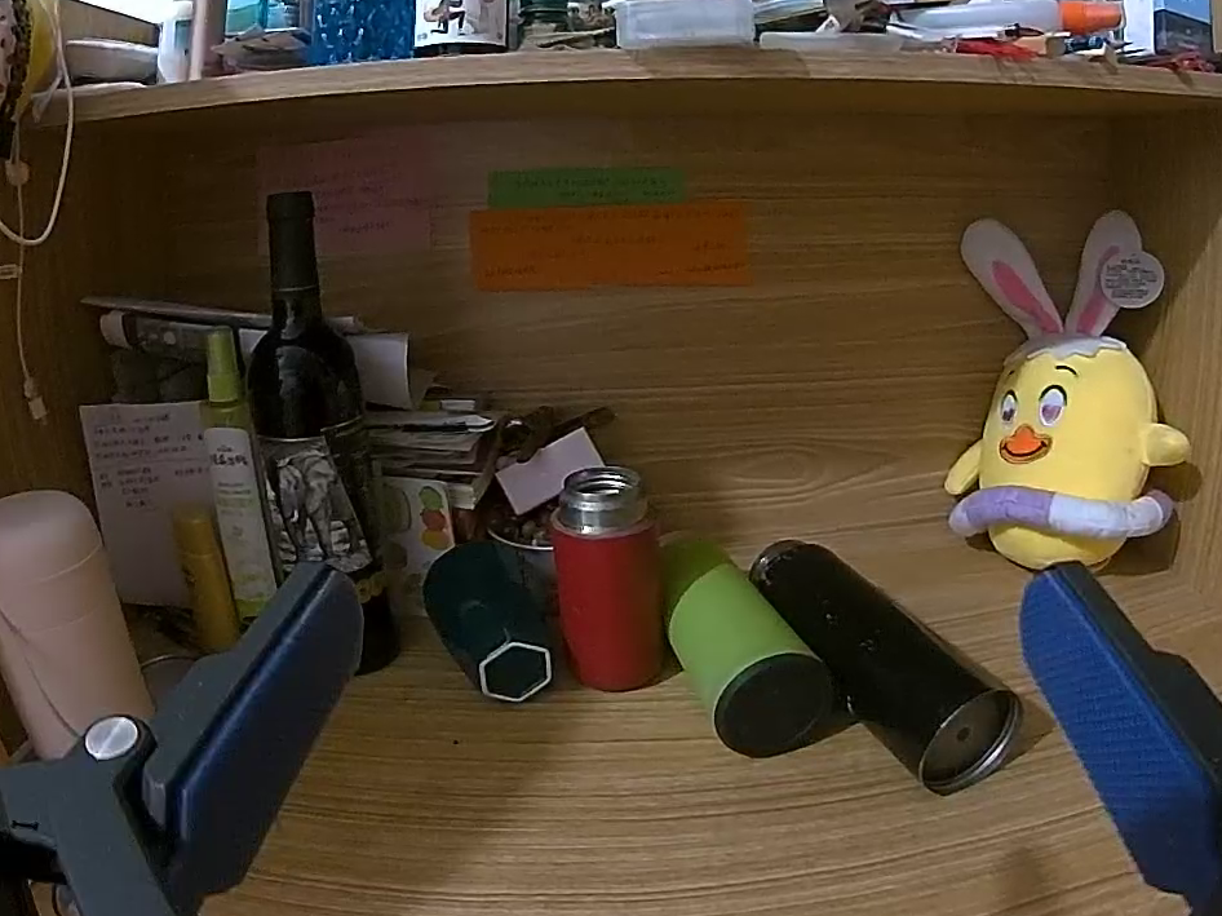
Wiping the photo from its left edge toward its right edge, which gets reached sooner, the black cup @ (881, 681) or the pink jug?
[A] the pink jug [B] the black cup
A
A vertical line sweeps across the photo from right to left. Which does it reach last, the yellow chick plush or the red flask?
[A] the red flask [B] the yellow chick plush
A
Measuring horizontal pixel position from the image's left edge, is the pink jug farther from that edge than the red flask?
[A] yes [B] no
B
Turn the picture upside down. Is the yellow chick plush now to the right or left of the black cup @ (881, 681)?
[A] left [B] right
A
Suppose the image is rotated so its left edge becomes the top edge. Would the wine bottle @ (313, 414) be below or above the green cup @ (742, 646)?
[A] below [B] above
B
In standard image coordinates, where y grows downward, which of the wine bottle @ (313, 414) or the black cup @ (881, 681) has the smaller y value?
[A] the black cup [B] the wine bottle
B
